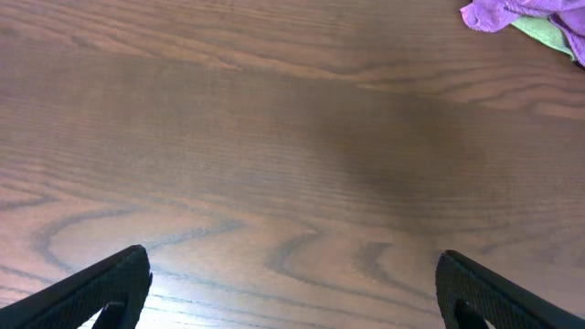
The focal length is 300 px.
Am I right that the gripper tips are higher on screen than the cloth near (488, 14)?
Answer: No.
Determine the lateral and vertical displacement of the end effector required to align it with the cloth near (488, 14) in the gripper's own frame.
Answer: You'd move 25.4 centimetres to the right and 8.9 centimetres up.
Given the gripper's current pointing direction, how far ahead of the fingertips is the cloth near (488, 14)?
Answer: The cloth near (488, 14) is 35.4 centimetres ahead.
